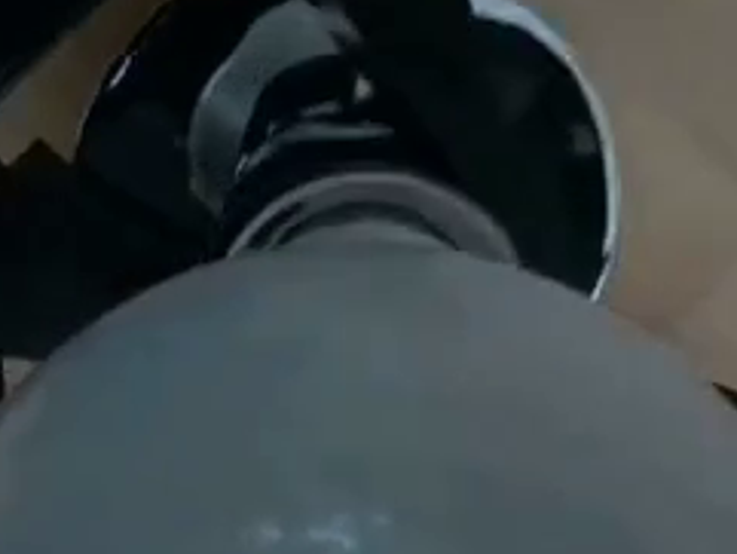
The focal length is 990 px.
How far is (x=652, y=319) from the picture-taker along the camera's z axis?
8.30 inches

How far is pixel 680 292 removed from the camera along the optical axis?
209 millimetres

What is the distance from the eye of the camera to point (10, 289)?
5.10 inches

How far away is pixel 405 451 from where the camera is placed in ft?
0.202

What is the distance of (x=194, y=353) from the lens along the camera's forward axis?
65mm

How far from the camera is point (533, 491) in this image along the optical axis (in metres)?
0.062

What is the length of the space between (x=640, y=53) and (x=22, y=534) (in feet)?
0.529

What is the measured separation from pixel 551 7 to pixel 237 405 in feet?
0.478

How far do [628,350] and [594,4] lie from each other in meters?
0.131

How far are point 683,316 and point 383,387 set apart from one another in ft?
0.523

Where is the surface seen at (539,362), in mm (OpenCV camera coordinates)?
(11, 6, 68)

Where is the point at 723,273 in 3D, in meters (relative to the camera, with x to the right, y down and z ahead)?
(0.069, -0.001, 0.208)

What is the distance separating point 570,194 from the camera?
19.0cm

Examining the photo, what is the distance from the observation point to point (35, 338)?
0.130m

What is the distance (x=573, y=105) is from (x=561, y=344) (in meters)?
0.125

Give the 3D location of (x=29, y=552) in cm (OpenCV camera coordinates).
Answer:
(-2.1, 1.7, 6.0)

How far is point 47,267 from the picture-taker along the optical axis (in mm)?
134
